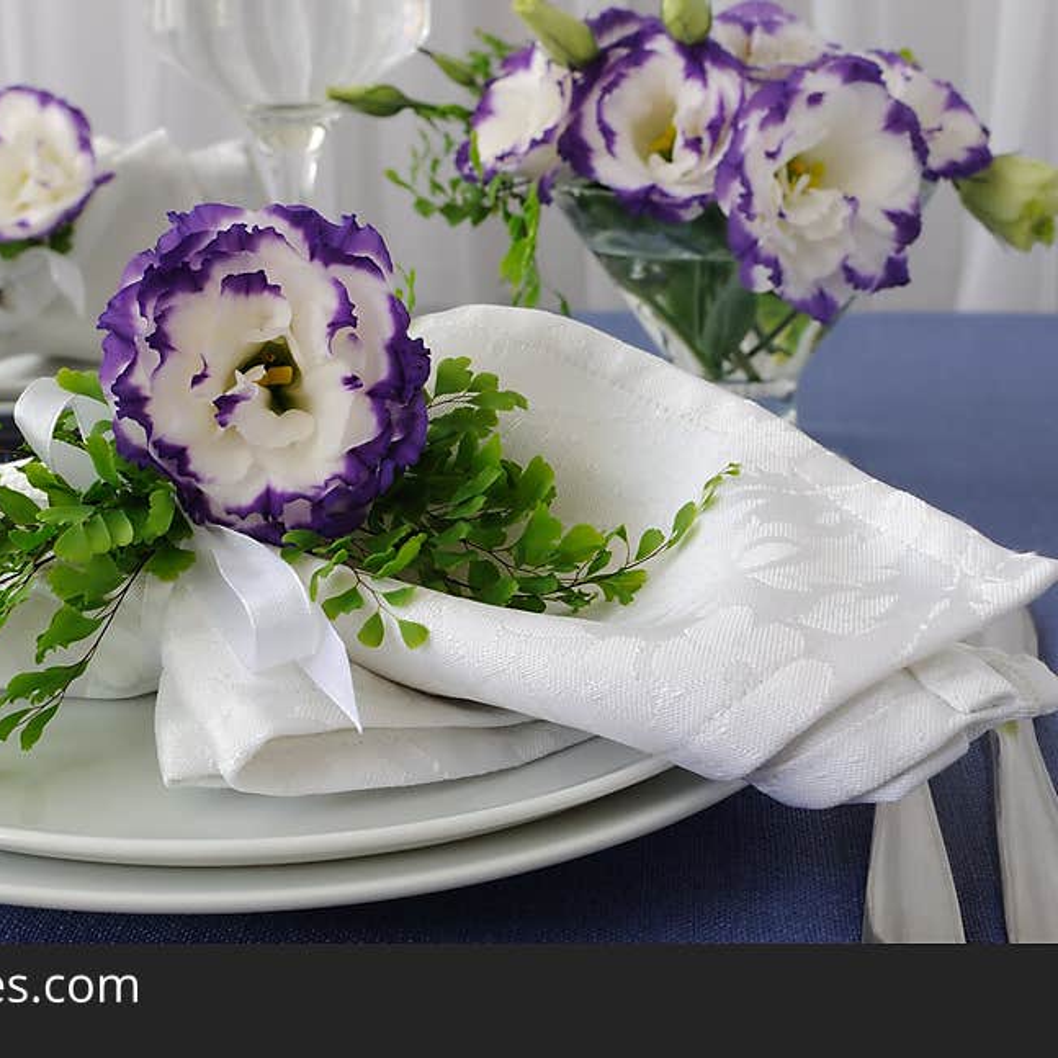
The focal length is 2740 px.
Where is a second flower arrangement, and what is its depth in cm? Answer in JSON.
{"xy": [215, 475], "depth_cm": 65.1}
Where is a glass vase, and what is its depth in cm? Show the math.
Position in the image: (695, 298)
Edge pixels: (558, 187), (797, 383)
Size in the image = √((797 − 558)² + (383 − 187)²) = 309 px
Actual size ≈ 10.3 cm
Depth = focal length × actual size / size in the image = 2740 × 10.3 / 309 = 91.3 cm
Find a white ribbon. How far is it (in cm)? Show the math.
Position in the image: (219, 571)
Edge pixels: (23, 391), (360, 721)
Size in the image = √((360 − 23)² + (721 − 391)²) = 472 px
Actual size ≈ 11.1 cm
Depth = focal length × actual size / size in the image = 2740 × 11.1 / 472 = 64.4 cm
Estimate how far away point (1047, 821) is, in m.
0.64
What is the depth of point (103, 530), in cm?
65.1
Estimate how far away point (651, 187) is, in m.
0.86
